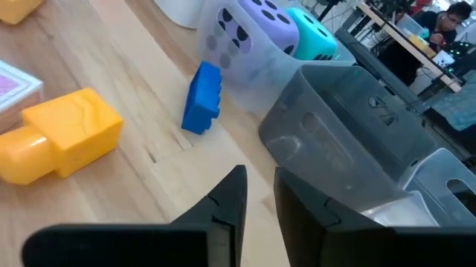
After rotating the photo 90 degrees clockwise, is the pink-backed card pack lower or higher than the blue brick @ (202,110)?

higher

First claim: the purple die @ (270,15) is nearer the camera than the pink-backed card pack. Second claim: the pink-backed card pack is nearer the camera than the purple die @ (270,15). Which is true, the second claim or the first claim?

the second claim

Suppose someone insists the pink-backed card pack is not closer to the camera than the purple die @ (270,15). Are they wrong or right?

wrong

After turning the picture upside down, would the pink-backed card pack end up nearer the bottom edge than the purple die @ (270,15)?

no

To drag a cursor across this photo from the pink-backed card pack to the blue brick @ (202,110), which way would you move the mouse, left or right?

right

